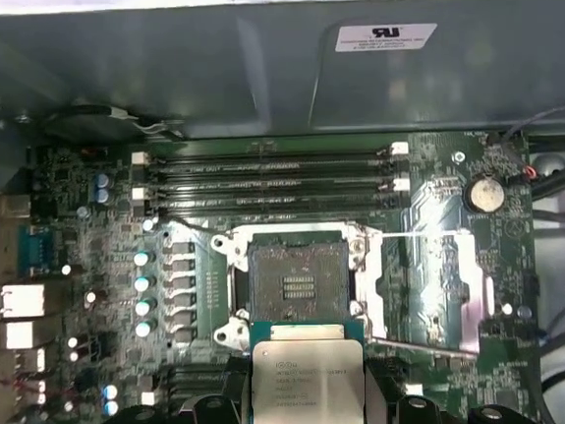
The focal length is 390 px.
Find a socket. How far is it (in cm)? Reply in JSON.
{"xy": [297, 282], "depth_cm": 23.2}
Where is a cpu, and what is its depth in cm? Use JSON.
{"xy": [308, 386], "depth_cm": 15.1}
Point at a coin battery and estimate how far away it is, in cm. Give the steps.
Location: (484, 192)
Edges: (465, 195), (505, 195)
Apparent size = 505 - 465 = 40 px
Real size: about 2.4 cm
Depth = focal length * real size / apparent size = 390 * 2.4 / 40 = 23.4 cm
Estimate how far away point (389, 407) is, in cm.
11.5
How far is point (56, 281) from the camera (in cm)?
22.1
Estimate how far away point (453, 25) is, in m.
0.12
